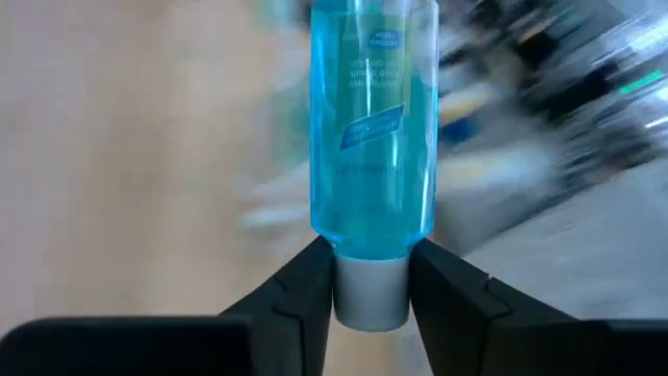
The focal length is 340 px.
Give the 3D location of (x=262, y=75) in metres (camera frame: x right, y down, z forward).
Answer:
(-0.084, -0.130, 0.383)

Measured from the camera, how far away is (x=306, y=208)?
1.008 ft

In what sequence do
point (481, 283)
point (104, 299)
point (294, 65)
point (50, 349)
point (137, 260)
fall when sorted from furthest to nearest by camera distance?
1. point (294, 65)
2. point (137, 260)
3. point (104, 299)
4. point (481, 283)
5. point (50, 349)

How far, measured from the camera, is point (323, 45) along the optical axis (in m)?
0.089

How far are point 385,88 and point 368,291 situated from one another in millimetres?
53

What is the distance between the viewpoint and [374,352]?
0.263m

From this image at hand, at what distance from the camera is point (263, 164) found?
306mm

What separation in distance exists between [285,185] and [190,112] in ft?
0.337

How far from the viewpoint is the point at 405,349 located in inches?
10.66

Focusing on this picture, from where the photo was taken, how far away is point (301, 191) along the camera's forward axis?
12.43 inches

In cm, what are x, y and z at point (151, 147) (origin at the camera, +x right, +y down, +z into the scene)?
(-13.5, -3.1, 24.6)

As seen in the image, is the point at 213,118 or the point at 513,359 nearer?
the point at 513,359

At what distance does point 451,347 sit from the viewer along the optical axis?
0.073 m

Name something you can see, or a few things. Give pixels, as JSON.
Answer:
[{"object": "small blue see-through tube", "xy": [373, 124]}]

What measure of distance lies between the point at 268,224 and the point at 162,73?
0.164m

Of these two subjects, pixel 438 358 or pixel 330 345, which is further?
pixel 330 345

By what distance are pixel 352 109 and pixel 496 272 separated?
19.4 centimetres

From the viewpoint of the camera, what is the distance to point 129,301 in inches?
7.27
